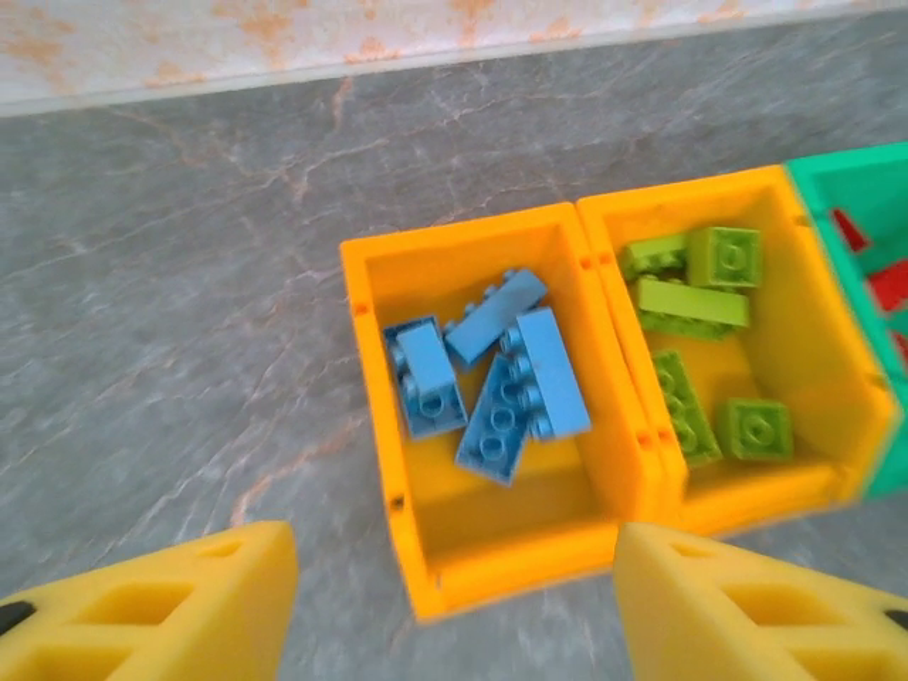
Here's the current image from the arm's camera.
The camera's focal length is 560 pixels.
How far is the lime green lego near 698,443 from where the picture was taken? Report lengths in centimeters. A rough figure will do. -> It's 31 centimeters away.
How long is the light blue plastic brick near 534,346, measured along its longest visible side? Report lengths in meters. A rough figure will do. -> I'd guess 0.06 meters.
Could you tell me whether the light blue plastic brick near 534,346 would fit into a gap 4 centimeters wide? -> Yes
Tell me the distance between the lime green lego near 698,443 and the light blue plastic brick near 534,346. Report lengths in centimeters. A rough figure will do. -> 11 centimeters
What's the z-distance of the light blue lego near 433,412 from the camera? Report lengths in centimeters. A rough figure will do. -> Maybe 30 centimeters.
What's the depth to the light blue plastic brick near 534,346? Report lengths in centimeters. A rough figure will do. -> About 28 centimeters.
